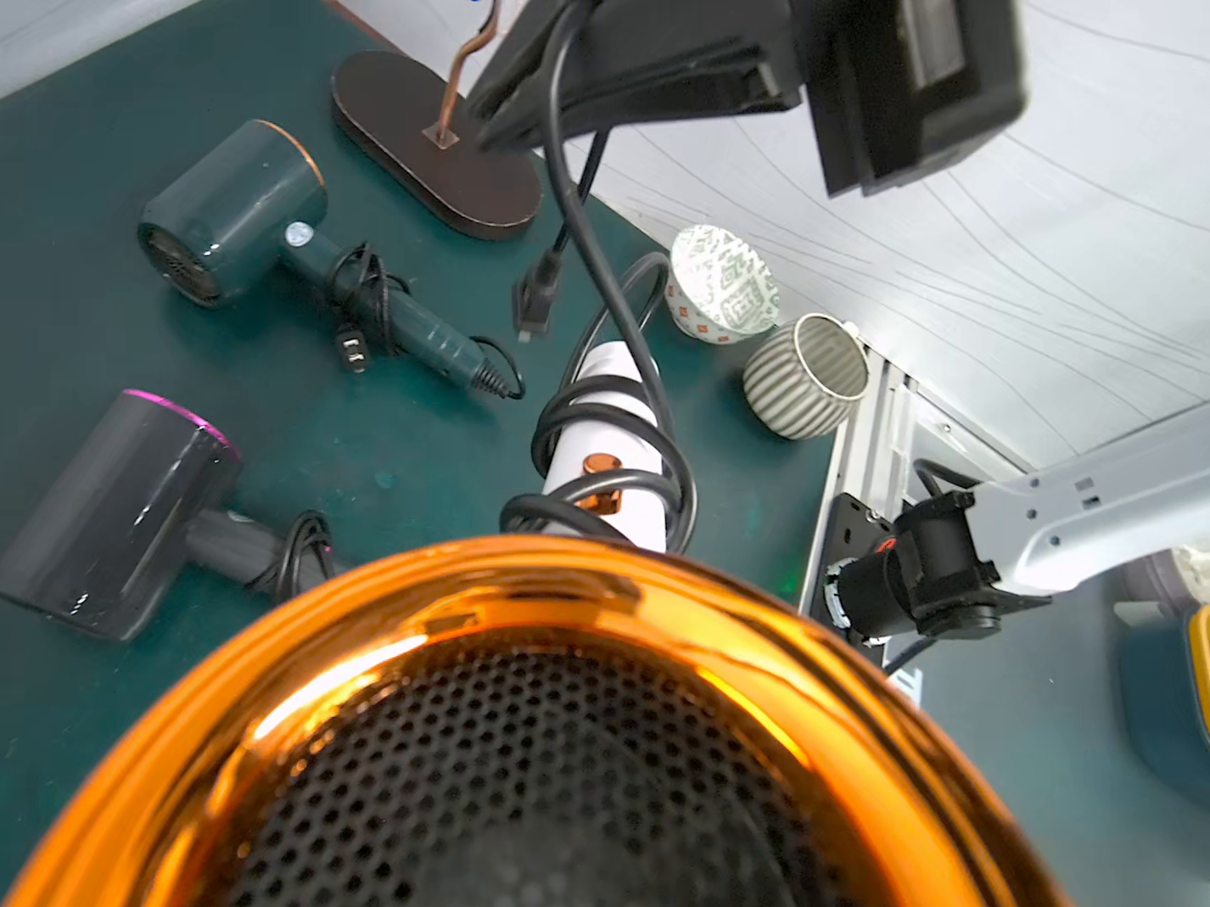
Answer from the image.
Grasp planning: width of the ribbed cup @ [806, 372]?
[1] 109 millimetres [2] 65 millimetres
1

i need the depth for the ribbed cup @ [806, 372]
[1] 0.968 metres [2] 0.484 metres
2

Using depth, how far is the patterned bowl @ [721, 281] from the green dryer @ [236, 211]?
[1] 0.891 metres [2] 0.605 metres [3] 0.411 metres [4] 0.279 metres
3

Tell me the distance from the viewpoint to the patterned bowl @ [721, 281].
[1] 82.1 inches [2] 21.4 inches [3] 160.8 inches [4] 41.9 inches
2

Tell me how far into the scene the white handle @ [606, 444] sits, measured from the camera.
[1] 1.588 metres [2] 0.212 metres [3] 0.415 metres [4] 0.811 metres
2

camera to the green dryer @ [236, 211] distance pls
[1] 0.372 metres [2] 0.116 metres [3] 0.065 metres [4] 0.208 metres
1

